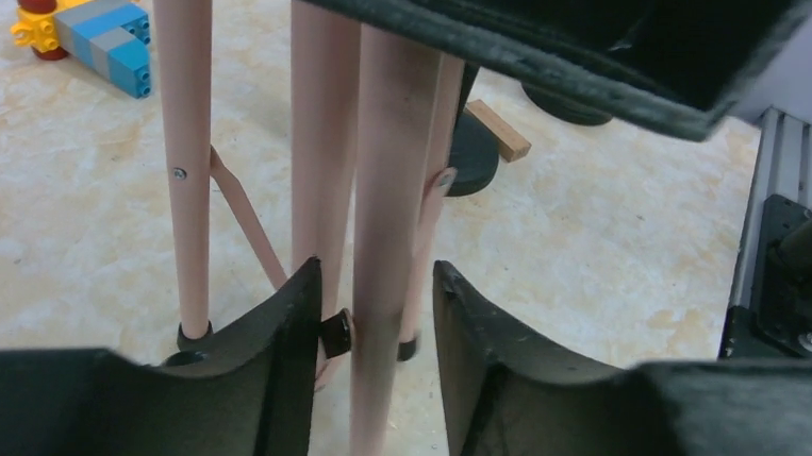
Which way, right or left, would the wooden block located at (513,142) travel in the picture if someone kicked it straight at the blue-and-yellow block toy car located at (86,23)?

left

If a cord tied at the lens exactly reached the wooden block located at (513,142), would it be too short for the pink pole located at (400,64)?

no

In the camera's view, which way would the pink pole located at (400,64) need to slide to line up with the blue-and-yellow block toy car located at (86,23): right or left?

left

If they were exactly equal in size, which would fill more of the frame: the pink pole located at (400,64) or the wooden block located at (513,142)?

the pink pole

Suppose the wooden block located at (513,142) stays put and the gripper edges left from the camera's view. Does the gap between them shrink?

no

